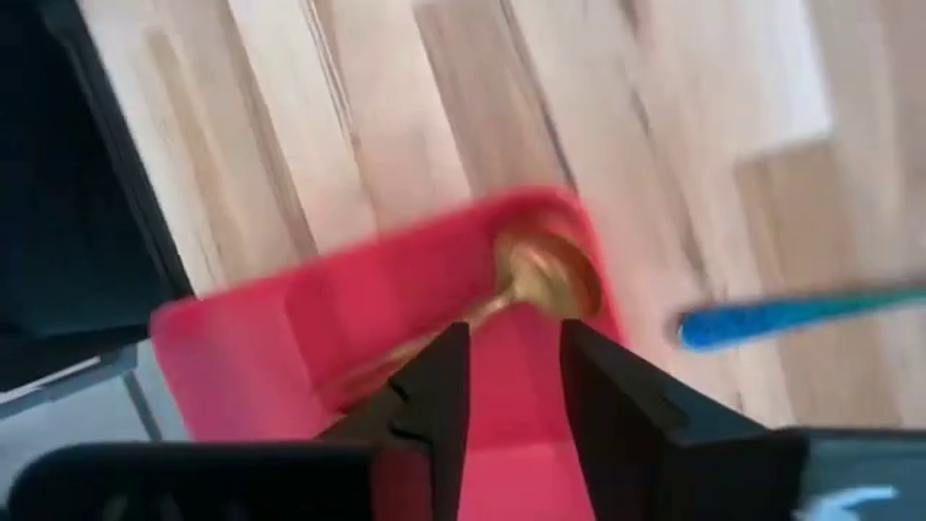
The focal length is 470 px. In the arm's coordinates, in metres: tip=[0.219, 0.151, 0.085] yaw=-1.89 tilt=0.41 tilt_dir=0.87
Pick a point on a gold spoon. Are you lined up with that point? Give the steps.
Gold spoon: at (543, 278)
Going straight down, the gripper lands at: (581, 264)
Offset right in the picture ≈ -0.015 m
Offset up in the picture ≈ -0.007 m
Picture right, in the arm's axes = (cos(yaw), sin(yaw)) = (cos(-1.89), sin(-1.89)) = (-0.314, -0.949)
Picture up, in the arm's axes = (-sin(yaw), cos(yaw)) = (0.949, -0.314)
Move = offset right · picture right + offset up · picture up = -0.015 · (-0.314, -0.949) + (-0.007) · (0.949, -0.314) = (-0.002, 0.016) m
New position = tip + move = (0.219, 0.151) + (-0.002, 0.016) = (0.217, 0.167) m
Length of the move = √((-0.002)² + 0.016²) = 0.016 m
Lined up (within 0.02 m)? 0.016 < 0.02, so yes
